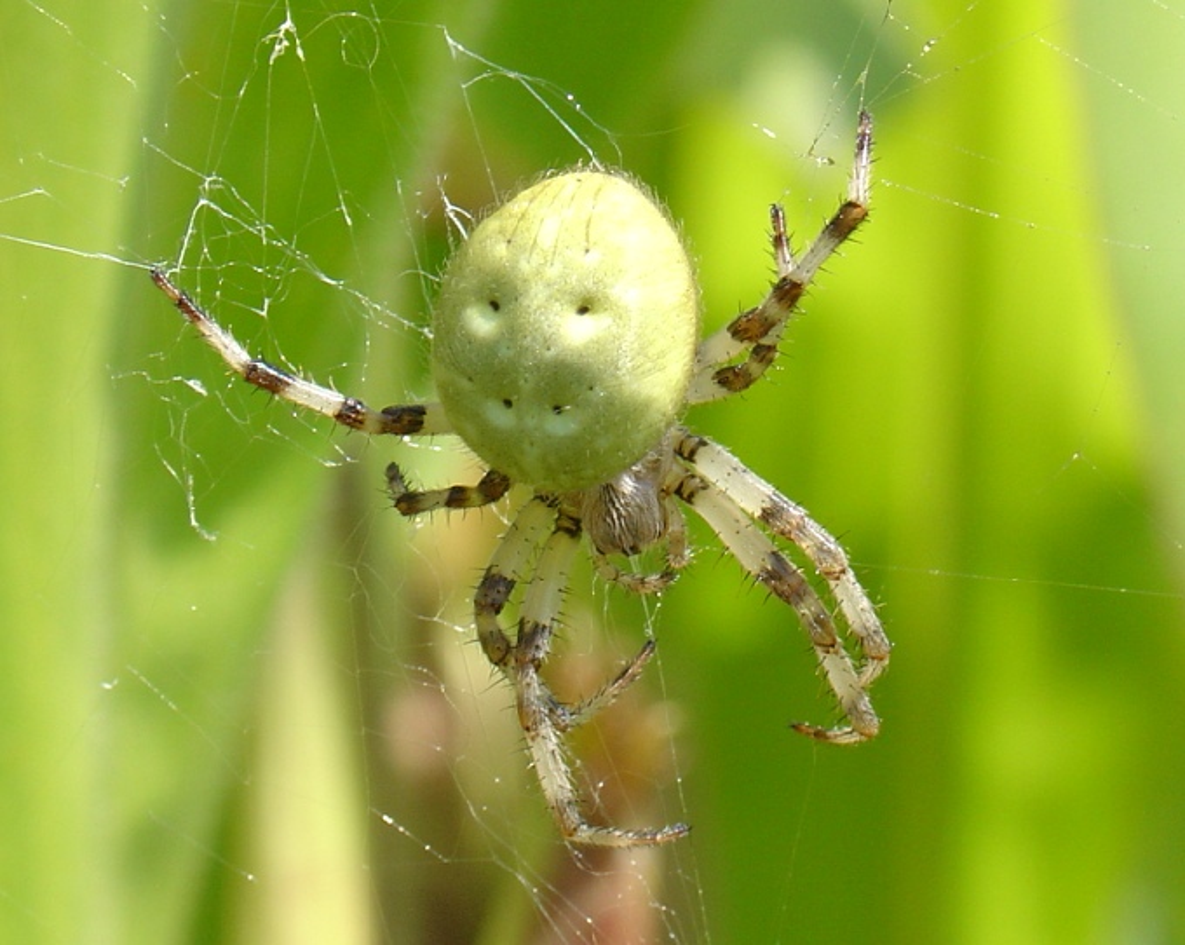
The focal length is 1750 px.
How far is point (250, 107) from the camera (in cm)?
7.2
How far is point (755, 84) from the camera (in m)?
0.069
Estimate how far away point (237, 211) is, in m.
0.074
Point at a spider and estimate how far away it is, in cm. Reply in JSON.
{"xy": [602, 435], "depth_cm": 6.4}
